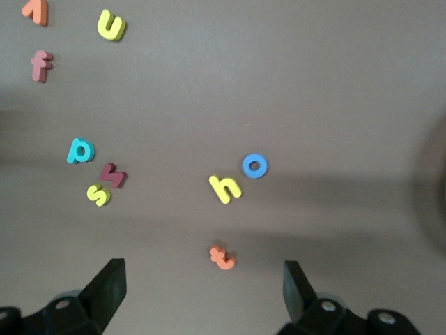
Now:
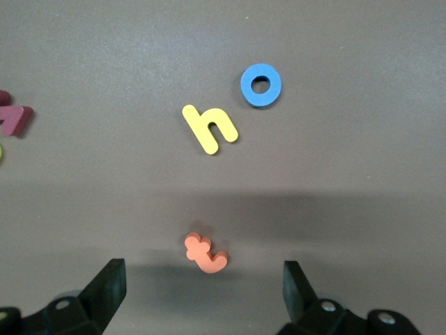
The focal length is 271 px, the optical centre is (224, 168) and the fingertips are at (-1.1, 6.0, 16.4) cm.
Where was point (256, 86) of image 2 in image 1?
[252, 166]
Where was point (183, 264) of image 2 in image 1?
[208, 263]
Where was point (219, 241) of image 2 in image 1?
[230, 251]
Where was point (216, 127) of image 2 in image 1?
[228, 188]
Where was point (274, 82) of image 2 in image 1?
[263, 165]
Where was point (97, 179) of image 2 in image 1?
[159, 213]
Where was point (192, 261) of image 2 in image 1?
[213, 262]
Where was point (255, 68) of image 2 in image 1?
[251, 156]
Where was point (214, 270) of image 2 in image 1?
[227, 268]
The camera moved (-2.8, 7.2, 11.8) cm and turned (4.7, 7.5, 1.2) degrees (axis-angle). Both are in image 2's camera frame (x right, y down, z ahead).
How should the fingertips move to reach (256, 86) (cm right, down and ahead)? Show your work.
In image 1: (252, 166)
Lens distortion: small
With the camera's turn undone = (252, 166) rotated by (-4.7, -7.5, -1.2) degrees = (217, 188)
Shift in y = 188 - 86 = 102 px
Pixels from centre = 188 - 168 = 20 px
Depth = (focal length × move down - pixels from centre × move ahead) / shift = (271 × 7.2 - 20 × 11.8) / 102 = (1951.2 - 236) / 102 = 1715.2 / 102 = 16.8 cm
Right of the camera = (x - centre x) × depth / focal length = (256 - 224) × 16.8 / 271 = 2.0 cm
Down from the camera = (y - centre y) × depth / focal length = (86 - 168) × 16.8 / 271 = -5.1 cm
From the fingertips = (right, down, depth) - fingertips = (2.0, -5.1, 16.8) - (-1.1, 6.0, 16.4) = (3.1, -11.1, 0.4) cm
Between the fingers? no
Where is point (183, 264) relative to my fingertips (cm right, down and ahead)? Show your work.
In image 1: (208, 263)
Lens distortion: small
With the camera's turn undone = (208, 263) rotated by (-4.7, -7.5, -1.2) degrees = (173, 291)
Shift in y = 291 - 264 = 27 px
Pixels from centre = 291 - 168 = 123 px
Depth = (focal length × move down - pixels from centre × move ahead) / shift = (271 × 7.2 - 123 × 11.8) / 27 = (1951.2 - 1451.4) / 27 = 499.8 / 27 = 18.5 cm
Right of the camera = (x - centre x) × depth / focal length = (183 - 224) × 18.5 / 271 = -2.8 cm
Down from the camera = (y - centre y) × depth / focal length = (264 - 168) × 18.5 / 271 = 6.6 cm
From the fingertips = (right, down, depth) - fingertips = (-2.8, 6.6, 18.5) - (-1.1, 6.0, 16.4) = (-1.7, 0.6, 2.1) cm
Between the fingers? no
